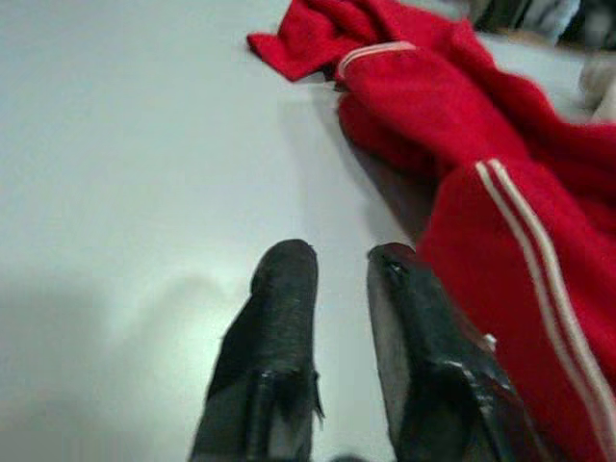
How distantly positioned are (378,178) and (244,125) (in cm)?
9.5

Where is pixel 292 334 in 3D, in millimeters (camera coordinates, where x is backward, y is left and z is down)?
(-65, 3, 17)

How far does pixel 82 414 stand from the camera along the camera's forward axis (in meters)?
0.12

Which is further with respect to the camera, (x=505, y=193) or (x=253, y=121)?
(x=253, y=121)

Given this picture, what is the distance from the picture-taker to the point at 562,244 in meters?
0.14

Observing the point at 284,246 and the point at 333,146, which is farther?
the point at 333,146

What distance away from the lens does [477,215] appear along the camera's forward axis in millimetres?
158

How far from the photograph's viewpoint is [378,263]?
0.08 metres

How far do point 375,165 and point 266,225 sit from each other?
9.3 cm

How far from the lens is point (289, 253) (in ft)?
0.28

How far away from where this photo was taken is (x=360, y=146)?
0.856ft

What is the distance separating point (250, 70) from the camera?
31.3cm

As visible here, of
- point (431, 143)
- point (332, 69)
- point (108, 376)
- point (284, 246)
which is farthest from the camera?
point (332, 69)

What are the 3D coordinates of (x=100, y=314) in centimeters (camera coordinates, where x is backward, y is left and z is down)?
(-14.1, 7.6, 3.0)

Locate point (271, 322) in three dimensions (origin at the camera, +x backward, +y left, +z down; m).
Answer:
(-0.065, 0.006, 0.015)

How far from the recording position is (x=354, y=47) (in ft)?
1.05

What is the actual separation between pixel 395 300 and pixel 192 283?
11.0 cm

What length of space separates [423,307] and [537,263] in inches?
3.71

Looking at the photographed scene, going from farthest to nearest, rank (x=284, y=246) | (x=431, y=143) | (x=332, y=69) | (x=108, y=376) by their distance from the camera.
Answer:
(x=332, y=69)
(x=431, y=143)
(x=108, y=376)
(x=284, y=246)

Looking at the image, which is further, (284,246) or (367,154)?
(367,154)

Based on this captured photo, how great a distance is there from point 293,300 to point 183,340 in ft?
0.28

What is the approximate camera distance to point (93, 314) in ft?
0.46

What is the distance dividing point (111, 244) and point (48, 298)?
3.2 cm
